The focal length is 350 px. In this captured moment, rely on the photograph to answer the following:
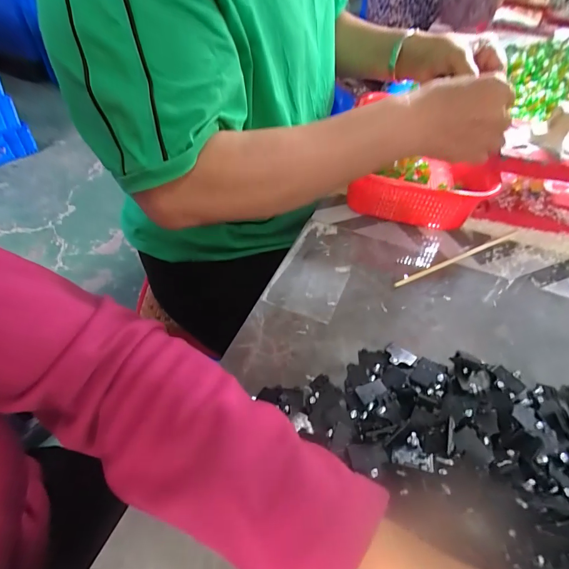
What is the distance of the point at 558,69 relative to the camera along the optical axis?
57.6cm

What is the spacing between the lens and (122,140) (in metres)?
0.238

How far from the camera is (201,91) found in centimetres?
24.0

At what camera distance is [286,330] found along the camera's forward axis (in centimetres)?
31.2

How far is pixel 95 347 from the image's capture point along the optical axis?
0.682 ft

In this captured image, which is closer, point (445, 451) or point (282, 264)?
point (445, 451)

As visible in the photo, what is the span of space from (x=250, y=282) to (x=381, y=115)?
0.245 meters

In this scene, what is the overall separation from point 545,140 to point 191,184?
0.385 metres

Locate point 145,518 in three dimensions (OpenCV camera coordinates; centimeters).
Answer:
(-8.5, 14.3, 21.3)

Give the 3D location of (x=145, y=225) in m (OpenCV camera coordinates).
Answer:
(-0.163, -0.069, 0.410)

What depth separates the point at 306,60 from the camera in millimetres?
370

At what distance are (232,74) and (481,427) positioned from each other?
0.989 ft

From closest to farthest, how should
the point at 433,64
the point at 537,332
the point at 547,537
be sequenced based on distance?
the point at 547,537
the point at 537,332
the point at 433,64

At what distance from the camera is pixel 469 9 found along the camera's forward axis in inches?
37.82

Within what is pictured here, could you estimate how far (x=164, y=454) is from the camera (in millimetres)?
198

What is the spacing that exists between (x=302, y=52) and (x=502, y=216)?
0.974 ft

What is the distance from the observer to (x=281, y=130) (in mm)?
275

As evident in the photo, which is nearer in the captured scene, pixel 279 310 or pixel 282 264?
pixel 279 310

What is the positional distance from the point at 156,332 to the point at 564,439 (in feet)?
0.985

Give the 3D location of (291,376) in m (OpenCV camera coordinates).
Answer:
(0.005, 0.074, 0.281)

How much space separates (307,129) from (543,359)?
0.933 feet

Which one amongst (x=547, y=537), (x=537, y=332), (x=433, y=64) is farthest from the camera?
(x=433, y=64)

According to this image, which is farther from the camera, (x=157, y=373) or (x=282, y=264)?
(x=282, y=264)
